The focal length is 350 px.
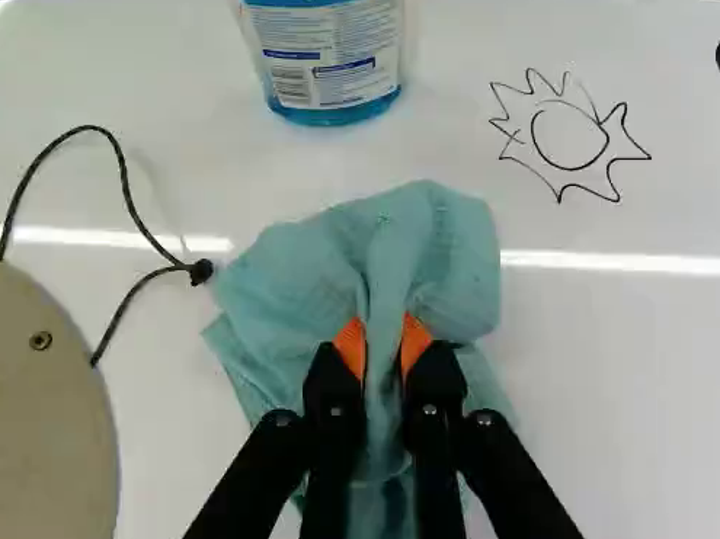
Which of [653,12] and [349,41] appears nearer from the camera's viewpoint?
[349,41]

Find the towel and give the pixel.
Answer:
(440, 252)

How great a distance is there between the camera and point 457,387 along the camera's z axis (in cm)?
11.8

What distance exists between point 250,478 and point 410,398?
5.6 centimetres

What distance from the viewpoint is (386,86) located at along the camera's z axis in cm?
26.1

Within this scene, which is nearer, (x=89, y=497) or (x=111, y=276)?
(x=89, y=497)

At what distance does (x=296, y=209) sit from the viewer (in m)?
0.26

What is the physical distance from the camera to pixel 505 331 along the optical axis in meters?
0.23

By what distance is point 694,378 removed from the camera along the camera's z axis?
0.681 feet

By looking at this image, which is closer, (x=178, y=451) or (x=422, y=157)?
(x=178, y=451)

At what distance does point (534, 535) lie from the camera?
0.09m

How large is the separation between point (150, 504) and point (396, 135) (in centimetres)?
29.9

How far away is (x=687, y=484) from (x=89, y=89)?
1.752 ft

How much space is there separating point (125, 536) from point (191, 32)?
0.40 meters

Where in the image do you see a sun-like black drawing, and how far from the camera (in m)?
(570,141), 0.272 m

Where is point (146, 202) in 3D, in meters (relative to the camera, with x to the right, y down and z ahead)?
(-0.163, -0.051, 0.273)

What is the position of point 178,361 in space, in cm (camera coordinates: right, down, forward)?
(-11.8, 5.9, 23.2)

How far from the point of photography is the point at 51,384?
0.739 ft

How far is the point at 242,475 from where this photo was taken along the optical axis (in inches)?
4.14

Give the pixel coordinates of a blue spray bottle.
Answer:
[325, 32]
